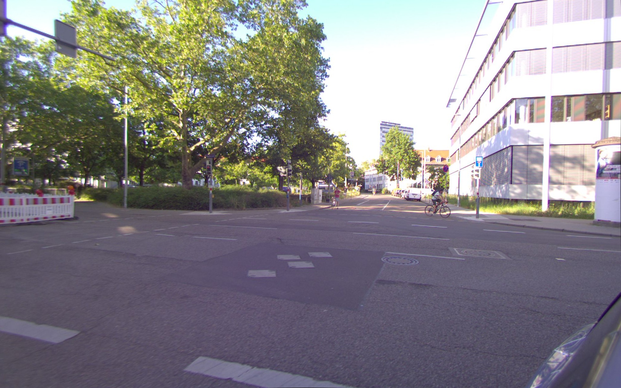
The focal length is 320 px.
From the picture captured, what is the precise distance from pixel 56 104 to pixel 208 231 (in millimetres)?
24622

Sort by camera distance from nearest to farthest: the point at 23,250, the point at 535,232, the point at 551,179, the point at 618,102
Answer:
the point at 23,250 < the point at 535,232 < the point at 551,179 < the point at 618,102

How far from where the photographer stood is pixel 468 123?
164 feet

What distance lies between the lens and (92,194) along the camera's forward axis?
31.6m

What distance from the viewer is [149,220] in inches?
557

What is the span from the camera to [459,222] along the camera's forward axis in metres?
15.2

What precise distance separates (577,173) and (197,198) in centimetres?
2849

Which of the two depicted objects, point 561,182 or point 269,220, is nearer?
point 269,220

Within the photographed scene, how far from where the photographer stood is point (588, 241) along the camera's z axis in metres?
10.1

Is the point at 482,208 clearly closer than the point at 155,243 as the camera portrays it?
No

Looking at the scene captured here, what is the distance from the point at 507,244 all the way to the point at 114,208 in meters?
22.0

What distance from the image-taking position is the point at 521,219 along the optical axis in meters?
17.3

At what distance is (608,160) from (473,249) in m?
13.1

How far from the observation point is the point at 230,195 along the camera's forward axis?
21683 millimetres

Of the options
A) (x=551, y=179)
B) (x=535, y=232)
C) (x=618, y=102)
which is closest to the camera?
(x=535, y=232)

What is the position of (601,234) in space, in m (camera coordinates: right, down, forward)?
(11.53, 1.66, 12.52)

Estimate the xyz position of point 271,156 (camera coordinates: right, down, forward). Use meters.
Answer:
(-3.41, -3.18, 30.98)

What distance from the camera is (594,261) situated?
22.7 feet

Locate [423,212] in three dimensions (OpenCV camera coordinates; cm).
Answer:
(788, 145, 2154)

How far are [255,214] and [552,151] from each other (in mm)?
23904

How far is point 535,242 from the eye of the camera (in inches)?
382

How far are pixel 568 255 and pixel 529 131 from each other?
22.6 meters

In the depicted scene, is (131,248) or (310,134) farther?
(310,134)
